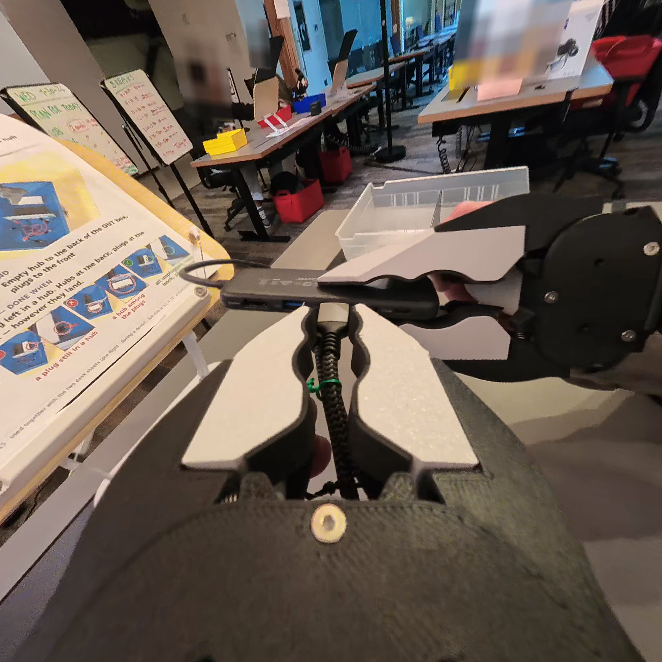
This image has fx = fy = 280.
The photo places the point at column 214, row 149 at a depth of 222.4 centimeters.
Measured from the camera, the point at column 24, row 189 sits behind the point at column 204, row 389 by 16.7 centimeters.
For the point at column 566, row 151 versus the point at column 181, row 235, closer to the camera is the point at column 181, row 235.
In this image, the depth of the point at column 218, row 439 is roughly 6.7 centimeters.
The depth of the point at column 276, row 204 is 268.5 centimeters.
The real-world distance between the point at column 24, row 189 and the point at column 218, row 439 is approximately 34.2 centimeters.
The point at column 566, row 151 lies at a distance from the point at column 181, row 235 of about 308.5 centimeters.
